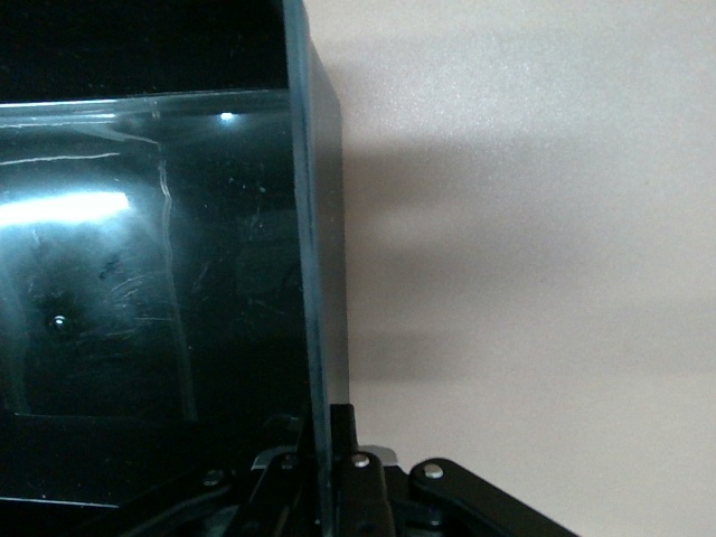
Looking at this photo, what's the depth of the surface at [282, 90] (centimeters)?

20.4 centimeters

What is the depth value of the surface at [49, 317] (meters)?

0.246 meters

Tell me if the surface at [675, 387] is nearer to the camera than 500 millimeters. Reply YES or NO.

YES

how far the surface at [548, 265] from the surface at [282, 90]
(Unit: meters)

0.153 meters

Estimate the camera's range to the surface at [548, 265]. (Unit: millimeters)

210 millimeters

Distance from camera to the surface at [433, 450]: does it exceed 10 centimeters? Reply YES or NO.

YES

